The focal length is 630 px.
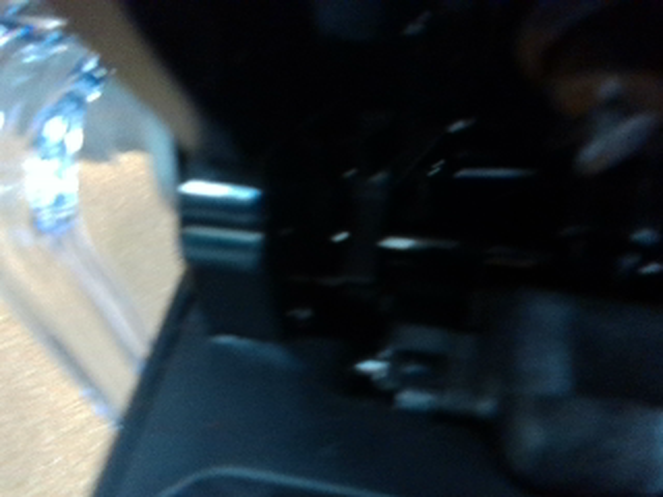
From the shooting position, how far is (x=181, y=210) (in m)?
0.075

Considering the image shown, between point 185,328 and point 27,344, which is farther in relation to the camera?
point 27,344

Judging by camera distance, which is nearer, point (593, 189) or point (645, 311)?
point (645, 311)

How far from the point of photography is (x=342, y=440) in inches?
3.18

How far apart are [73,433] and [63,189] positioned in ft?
0.947

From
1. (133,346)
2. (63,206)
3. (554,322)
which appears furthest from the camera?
(133,346)

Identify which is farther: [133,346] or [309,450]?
[133,346]

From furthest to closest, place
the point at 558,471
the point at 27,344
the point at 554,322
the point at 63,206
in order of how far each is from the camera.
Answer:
the point at 27,344
the point at 63,206
the point at 558,471
the point at 554,322

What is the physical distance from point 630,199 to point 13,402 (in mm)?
385

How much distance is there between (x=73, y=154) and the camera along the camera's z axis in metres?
0.119

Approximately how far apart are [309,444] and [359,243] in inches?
1.18

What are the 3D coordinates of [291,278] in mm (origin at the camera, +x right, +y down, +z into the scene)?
(-7, 4, 88)

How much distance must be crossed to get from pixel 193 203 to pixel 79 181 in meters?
0.058

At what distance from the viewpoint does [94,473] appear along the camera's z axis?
350 millimetres

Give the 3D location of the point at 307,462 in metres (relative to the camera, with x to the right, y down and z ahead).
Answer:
(-0.004, 0.027, 0.079)

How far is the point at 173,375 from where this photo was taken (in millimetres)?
87

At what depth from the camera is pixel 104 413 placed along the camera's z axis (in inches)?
7.39

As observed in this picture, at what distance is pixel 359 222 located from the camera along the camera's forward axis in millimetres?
94

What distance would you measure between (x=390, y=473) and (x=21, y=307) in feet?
0.342

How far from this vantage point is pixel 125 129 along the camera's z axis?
133 mm

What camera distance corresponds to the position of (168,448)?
8.1 cm

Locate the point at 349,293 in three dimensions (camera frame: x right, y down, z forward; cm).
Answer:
(0.1, 0.7, 9.5)

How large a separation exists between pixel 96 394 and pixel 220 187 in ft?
0.423
